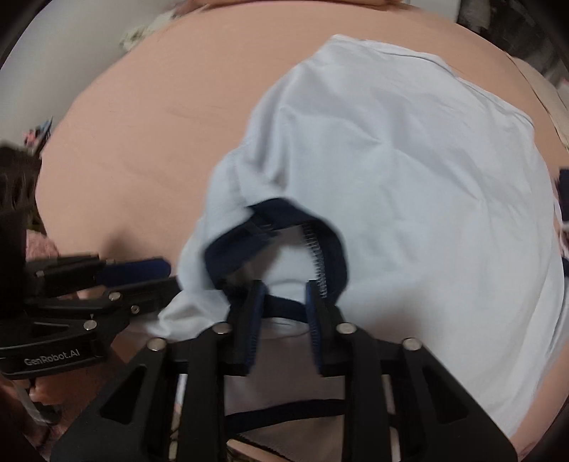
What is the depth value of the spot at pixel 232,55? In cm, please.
18.8 cm.
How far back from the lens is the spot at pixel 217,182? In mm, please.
113 mm.
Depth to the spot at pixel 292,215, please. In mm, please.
105 mm.
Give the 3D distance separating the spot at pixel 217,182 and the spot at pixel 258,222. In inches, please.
1.3 in.
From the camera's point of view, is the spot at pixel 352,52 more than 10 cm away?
Yes.
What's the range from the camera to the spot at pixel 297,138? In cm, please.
13.3 cm.
